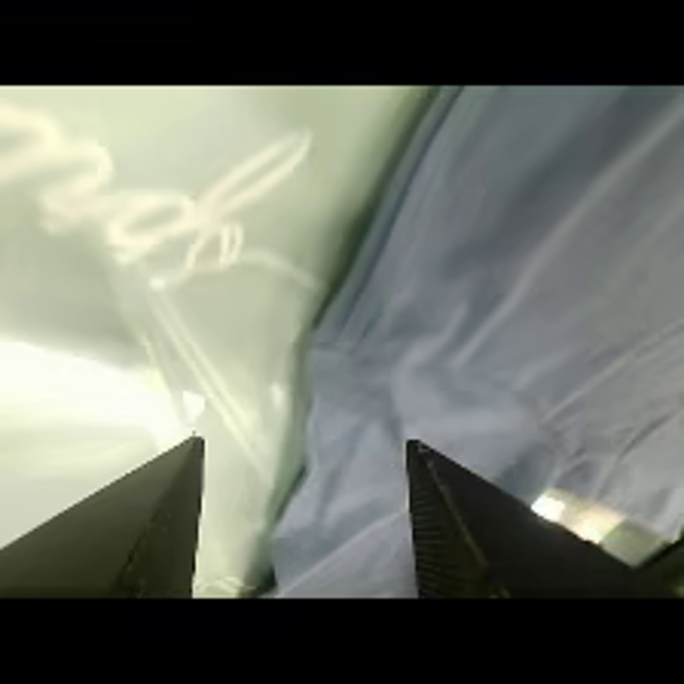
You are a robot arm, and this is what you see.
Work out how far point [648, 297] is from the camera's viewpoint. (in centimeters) Point [648, 297] sits about 30.9 cm away.
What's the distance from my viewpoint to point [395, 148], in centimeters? 18.4 cm from the camera.
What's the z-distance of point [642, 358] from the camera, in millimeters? Estimated at 353 mm.
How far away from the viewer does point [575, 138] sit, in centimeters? Roughly 20.8 cm from the viewpoint.
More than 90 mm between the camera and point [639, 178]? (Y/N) Y
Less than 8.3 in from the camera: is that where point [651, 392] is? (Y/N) N
